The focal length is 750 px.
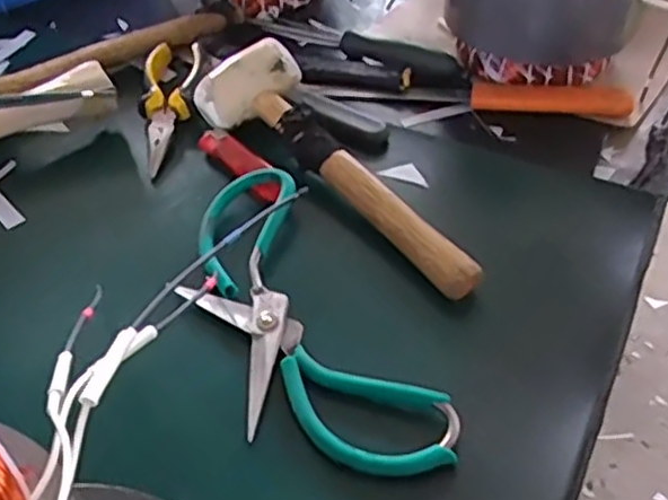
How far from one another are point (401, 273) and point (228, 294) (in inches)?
4.31

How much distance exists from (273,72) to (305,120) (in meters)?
0.057

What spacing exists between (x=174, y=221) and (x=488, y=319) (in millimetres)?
213

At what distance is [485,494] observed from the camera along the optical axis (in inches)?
14.13

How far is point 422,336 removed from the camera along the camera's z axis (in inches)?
17.27

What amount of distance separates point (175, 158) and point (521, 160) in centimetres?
25.1

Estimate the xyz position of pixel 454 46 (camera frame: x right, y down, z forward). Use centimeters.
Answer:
(10.4, -17.6, 64.6)

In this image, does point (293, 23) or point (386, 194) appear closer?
point (386, 194)

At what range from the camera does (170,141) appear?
55.4 centimetres

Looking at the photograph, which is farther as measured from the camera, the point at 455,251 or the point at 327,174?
the point at 327,174

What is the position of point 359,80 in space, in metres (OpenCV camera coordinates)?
(0.020, -0.136, 0.600)

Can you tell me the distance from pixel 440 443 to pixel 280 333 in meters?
0.105

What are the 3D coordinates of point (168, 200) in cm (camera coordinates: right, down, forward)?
(-11.3, -3.4, 51.1)

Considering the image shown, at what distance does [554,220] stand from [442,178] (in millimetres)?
80

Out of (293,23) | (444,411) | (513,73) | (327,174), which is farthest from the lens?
(293,23)

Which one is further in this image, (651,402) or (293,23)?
(651,402)

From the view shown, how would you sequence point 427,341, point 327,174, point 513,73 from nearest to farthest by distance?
point 427,341
point 327,174
point 513,73

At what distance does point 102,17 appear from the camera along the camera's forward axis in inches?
27.84

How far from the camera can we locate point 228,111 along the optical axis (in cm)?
54.3

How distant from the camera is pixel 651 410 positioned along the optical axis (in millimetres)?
1284

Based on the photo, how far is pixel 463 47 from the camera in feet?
2.025

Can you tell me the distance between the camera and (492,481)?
1.189ft

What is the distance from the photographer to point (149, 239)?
19.06 inches
